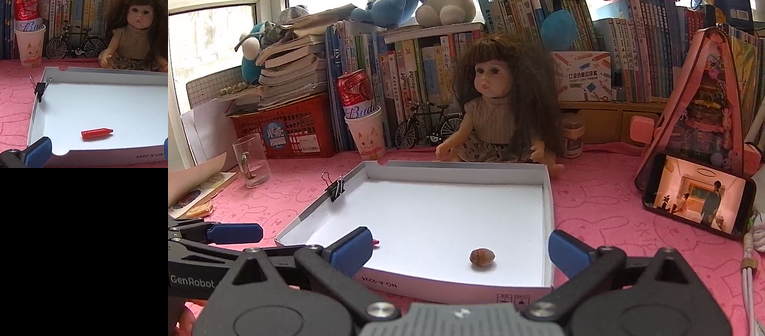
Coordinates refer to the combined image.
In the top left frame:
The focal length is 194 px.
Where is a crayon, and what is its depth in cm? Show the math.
Location: (97, 133)
Edge pixels: (81, 135), (113, 130)
Apparent size = √((113 - 81)² + (135 - 130)²) = 32 px
Real size ≈ 4.7 cm
Depth = focal length × real size / apparent size = 194 × 4.7 / 32 = 28.5 cm
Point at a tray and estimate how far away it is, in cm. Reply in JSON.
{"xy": [100, 157], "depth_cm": 21.9}
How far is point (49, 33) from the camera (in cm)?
51.2
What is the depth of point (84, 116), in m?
0.316
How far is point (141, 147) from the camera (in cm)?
22.2
